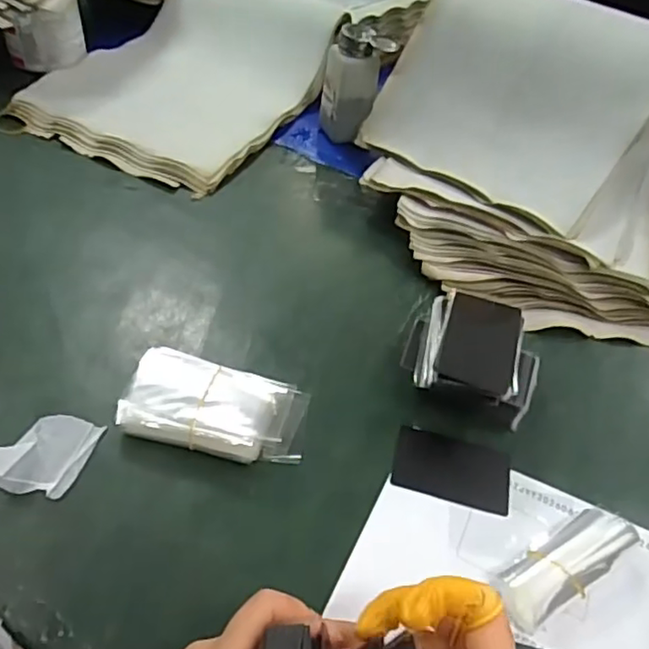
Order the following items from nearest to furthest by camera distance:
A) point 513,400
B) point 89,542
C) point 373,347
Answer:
point 89,542
point 513,400
point 373,347

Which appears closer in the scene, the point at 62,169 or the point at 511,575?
the point at 511,575

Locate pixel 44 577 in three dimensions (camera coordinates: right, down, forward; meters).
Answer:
(-0.168, 0.152, 0.366)

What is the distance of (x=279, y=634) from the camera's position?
279 mm

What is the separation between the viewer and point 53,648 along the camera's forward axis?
34.1 centimetres

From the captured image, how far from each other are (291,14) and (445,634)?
2.702 feet

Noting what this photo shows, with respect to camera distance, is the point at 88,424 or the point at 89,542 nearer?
the point at 89,542

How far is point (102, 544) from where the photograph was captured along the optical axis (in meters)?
0.377

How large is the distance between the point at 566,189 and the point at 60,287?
0.487 metres

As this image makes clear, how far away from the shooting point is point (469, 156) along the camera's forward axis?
636 millimetres

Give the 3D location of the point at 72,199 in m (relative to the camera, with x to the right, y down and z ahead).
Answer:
(-0.255, -0.127, 0.617)

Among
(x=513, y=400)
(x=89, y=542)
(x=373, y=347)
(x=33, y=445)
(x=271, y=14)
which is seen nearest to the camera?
(x=89, y=542)

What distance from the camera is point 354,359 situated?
495 mm

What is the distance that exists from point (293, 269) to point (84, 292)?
0.603ft

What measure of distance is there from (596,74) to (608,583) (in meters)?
0.478

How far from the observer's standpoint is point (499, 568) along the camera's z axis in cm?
39.4

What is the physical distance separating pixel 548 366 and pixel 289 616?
0.322 m

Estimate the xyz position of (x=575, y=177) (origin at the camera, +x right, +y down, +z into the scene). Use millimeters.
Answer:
(252, -148, 611)

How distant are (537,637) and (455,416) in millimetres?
162

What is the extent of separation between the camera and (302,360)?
1.586 ft

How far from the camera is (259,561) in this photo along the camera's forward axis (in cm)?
38.3

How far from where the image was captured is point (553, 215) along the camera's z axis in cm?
60.1
